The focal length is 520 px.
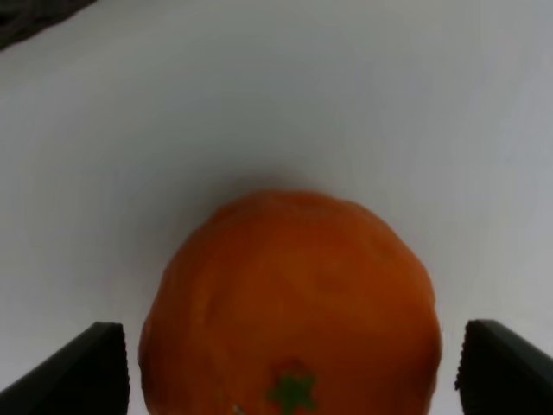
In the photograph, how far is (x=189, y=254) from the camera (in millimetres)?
117

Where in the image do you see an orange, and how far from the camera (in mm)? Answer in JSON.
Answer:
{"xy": [289, 303], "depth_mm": 104}

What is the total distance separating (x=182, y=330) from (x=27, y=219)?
0.068 metres

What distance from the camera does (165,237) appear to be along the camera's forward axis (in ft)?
0.495

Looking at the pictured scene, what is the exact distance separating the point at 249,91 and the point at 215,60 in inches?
0.49

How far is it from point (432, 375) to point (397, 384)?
1.0cm

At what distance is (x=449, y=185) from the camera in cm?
15.5

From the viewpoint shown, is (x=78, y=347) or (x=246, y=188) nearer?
(x=78, y=347)

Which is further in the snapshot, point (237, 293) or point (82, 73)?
point (82, 73)

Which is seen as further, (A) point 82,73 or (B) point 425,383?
(A) point 82,73

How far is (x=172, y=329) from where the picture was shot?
0.359 feet

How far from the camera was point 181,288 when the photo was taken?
11.2 cm

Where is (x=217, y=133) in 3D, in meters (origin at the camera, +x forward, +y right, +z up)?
(0.149, -0.017, 0.020)

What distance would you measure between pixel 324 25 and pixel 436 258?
0.245 feet

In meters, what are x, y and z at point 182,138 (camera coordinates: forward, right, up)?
(0.148, -0.026, 0.019)

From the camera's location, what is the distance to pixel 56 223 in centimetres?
14.8

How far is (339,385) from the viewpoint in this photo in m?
0.105

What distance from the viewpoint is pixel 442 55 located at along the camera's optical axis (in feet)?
0.494
